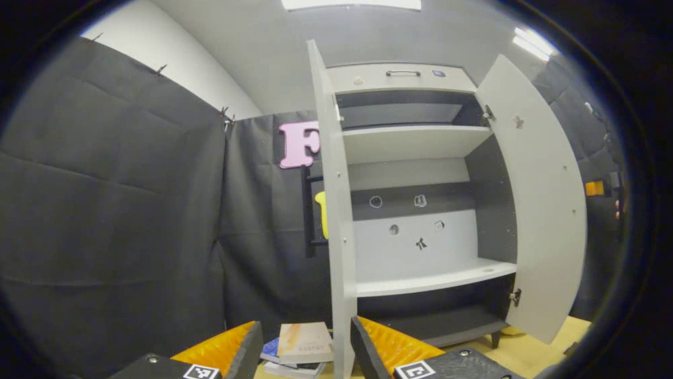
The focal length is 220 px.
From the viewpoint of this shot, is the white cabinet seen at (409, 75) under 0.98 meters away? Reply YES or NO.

YES.

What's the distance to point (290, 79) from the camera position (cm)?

242.8 centimeters.

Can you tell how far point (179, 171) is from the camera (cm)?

Around 79.2 centimeters.

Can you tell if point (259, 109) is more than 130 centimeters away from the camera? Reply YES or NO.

YES.

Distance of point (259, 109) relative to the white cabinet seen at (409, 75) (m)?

I'd say 2.878 meters.

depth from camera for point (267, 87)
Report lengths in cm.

Roughly 251.4 centimeters.

